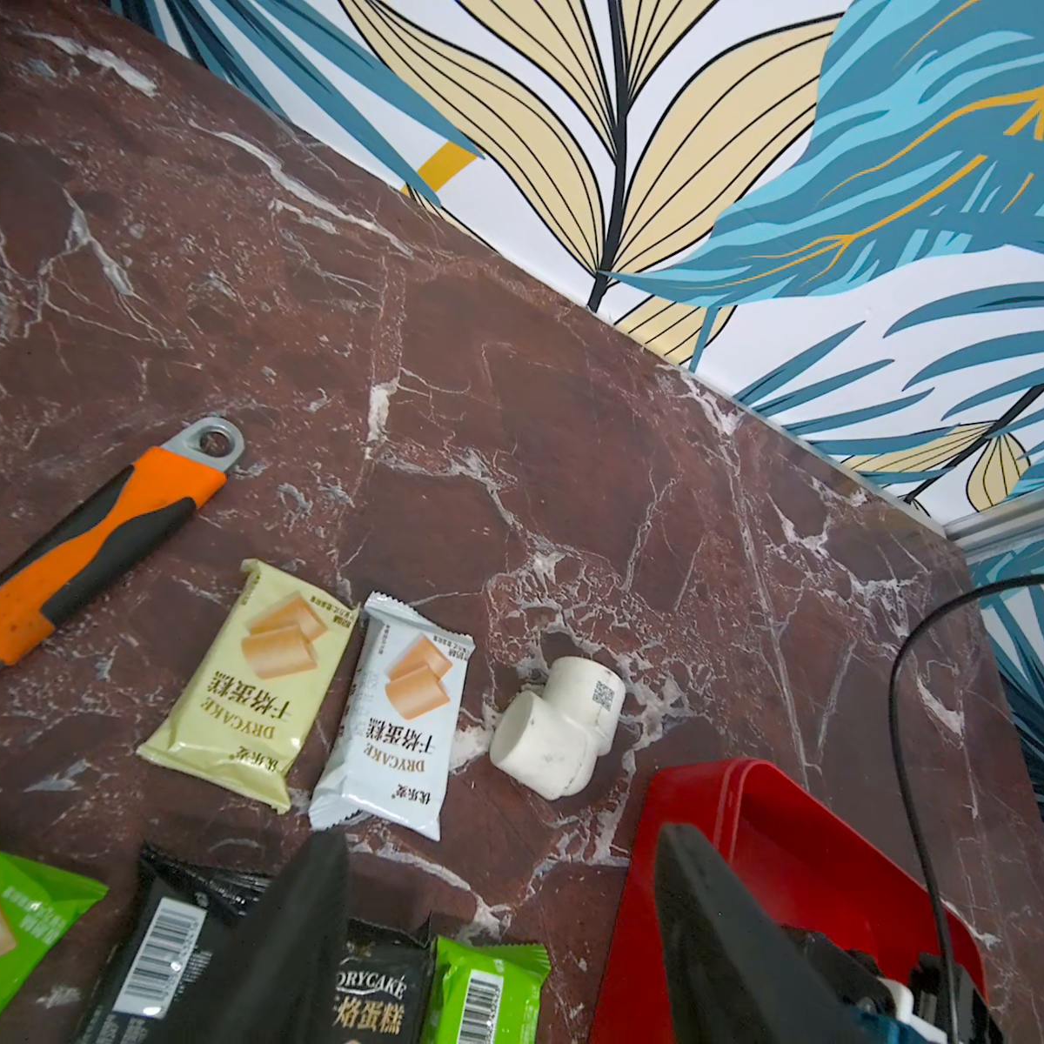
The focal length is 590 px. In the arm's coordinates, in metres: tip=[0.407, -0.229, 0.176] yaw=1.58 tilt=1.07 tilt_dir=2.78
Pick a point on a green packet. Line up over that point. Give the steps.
Green packet: at (487, 980)
Where the gripper would land: (262, 851)
Gap right in the image ≈ 0.086 m
Gap up in the image ≈ -0.041 m
Image right, in the arm's axes = (cos(yaw), sin(yaw)) = (cos(1.58), sin(1.58)) = (-0.009, 1.000)
Image up, in the arm's axes = (-sin(yaw), cos(yaw)) = (-1.000, -0.009)
Move = gap right · image right + gap up · image up = 0.086 · (-0.009, 1.000) + (-0.041) · (-1.000, -0.009) = (0.040, 0.086) m
Target = tip + move = (0.407, -0.229) + (0.040, 0.086) = (0.447, -0.143) m
Length of the move = √(0.040² + 0.086²) = 0.095 m
Lined up to begin with (within 0.02 m)? 0.095 ≥ 0.02, so no
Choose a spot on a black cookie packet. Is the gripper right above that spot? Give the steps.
Black cookie packet: at (191, 900)
Where the gripper would land: (262, 851)
Gap right in the image ≈ -0.022 m
Gap up in the image ≈ -0.013 m
Image right, in the arm's axes = (cos(yaw), sin(yaw)) = (cos(1.58), sin(1.58)) = (-0.009, 1.000)
Image up, in the arm's axes = (-sin(yaw), cos(yaw)) = (-1.000, -0.009)
Move = gap right · image right + gap up · image up = -0.022 · (-0.009, 1.000) + (-0.013) · (-1.000, -0.009) = (0.013, -0.022) m
Target = tip + move = (0.407, -0.229) + (0.013, -0.022) = (0.420, -0.251) m
Length of the move = √(0.013² + (-0.022)²) = 0.026 m
Lined up (within 0.02 m)? 0.026 ≥ 0.02, so no
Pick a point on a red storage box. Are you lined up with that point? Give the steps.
Red storage box: at (824, 882)
Where the gripper would land: (262, 851)
Gap right in the image ≈ 0.318 m
Gap up in the image ≈ -0.017 m
Image right, in the arm's axes = (cos(yaw), sin(yaw)) = (cos(1.58), sin(1.58)) = (-0.009, 1.000)
Image up, in the arm's axes = (-sin(yaw), cos(yaw)) = (-1.000, -0.009)
Move = gap right · image right + gap up · image up = 0.318 · (-0.009, 1.000) + (-0.017) · (-1.000, -0.009) = (0.014, 0.318) m
Target = tip + move = (0.407, -0.229) + (0.014, 0.318) = (0.421, 0.089) m
Length of the move = √(0.014² + 0.318²) = 0.318 m
Lined up (within 0.02 m)? 0.318 ≥ 0.02, so no
